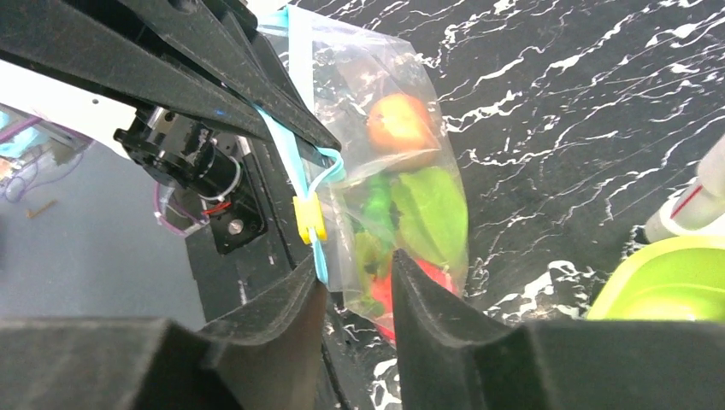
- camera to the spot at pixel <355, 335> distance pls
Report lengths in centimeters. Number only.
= 37
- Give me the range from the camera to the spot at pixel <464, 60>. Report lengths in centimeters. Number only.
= 45
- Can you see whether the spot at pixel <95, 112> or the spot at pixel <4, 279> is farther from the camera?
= spot at pixel <4, 279>
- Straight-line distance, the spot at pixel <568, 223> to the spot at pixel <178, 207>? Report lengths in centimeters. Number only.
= 48
